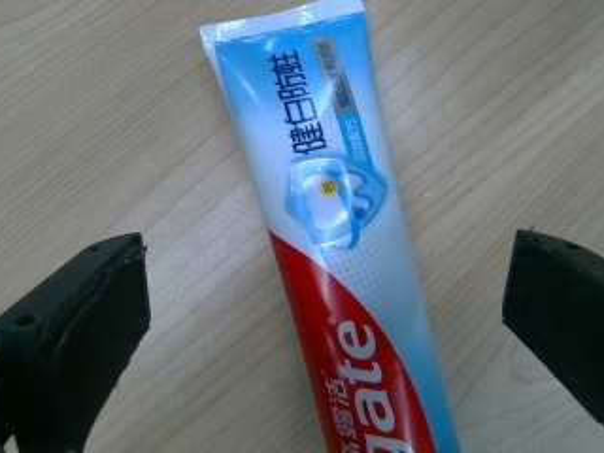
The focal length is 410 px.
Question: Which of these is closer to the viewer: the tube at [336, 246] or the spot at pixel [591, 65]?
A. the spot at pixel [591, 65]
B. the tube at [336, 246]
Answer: B.

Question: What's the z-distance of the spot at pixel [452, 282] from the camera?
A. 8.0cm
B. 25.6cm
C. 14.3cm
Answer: C.

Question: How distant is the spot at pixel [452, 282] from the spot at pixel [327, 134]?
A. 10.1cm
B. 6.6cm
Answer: B.

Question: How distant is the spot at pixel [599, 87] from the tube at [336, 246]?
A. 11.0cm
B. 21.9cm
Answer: A.

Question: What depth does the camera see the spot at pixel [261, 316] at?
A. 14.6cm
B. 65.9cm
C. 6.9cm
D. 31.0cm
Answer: A.

